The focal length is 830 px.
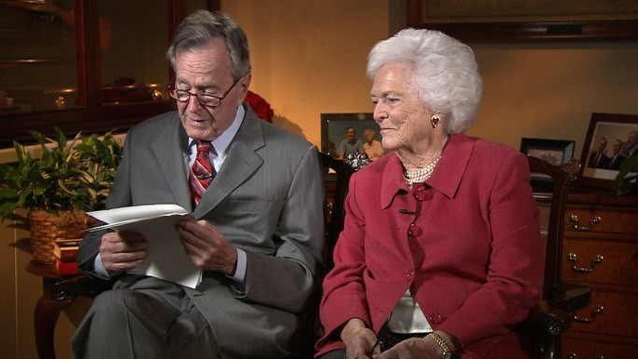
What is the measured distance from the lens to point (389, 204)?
2.17 m

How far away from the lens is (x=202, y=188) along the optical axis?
238cm

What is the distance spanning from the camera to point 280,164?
7.81 feet

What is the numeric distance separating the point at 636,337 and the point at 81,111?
93.1 inches

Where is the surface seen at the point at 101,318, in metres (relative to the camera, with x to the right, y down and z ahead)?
(-0.51, 0.33, 1.97)

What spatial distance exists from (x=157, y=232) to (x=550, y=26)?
2177 millimetres

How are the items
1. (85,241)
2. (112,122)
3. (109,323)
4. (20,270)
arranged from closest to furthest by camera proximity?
1. (109,323)
2. (85,241)
3. (20,270)
4. (112,122)

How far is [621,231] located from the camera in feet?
10.6

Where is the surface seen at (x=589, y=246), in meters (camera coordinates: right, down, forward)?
(1.06, 0.27, 3.30)

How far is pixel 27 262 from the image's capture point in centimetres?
290

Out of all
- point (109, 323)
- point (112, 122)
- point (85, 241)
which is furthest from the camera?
point (112, 122)

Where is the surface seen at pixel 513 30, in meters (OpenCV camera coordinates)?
(0.84, -0.65, 3.62)

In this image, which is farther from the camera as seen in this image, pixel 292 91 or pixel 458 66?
pixel 292 91

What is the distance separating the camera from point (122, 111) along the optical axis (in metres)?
3.55

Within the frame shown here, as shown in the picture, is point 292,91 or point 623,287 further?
point 292,91

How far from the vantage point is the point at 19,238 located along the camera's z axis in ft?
9.40

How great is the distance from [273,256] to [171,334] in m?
0.38

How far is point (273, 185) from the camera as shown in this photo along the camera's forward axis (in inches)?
92.8

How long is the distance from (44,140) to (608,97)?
2325 mm

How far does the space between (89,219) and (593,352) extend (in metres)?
2.03

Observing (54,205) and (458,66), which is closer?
(458,66)

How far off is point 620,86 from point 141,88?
209cm

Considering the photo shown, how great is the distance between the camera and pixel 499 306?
1.99m
